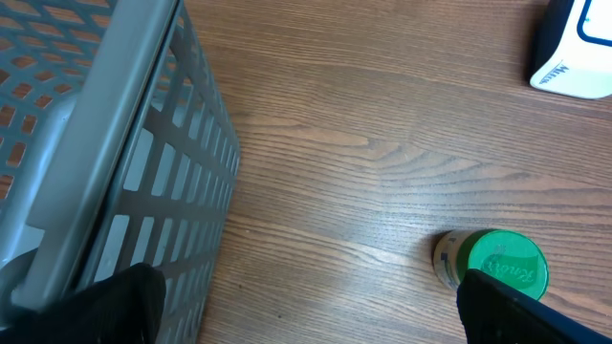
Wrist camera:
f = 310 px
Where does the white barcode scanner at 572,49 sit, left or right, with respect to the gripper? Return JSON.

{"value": "right"}

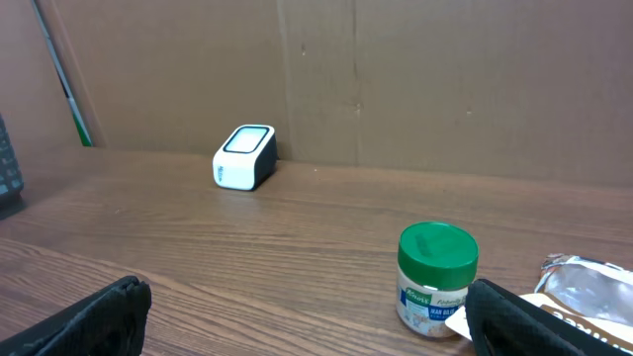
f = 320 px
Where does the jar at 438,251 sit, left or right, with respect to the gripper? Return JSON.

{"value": "right"}

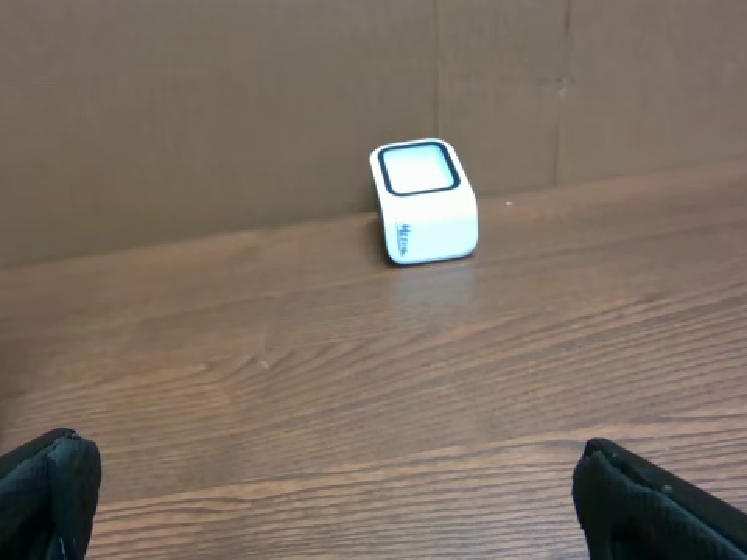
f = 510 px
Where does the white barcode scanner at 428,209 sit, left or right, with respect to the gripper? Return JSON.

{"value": "right"}

